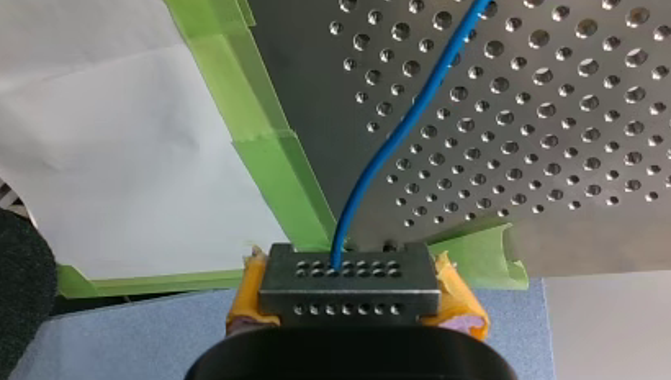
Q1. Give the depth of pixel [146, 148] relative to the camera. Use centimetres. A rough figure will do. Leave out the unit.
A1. 34

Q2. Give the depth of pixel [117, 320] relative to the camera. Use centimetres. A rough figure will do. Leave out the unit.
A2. 49

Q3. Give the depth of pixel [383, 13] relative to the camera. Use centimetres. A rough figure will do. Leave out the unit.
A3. 24

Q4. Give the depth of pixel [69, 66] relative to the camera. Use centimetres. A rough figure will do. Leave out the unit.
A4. 31

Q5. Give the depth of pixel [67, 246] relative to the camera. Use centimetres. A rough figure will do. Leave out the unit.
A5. 45

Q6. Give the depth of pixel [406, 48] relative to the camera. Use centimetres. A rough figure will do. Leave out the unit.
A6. 25

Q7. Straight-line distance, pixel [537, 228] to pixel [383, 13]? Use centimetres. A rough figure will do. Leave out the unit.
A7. 17

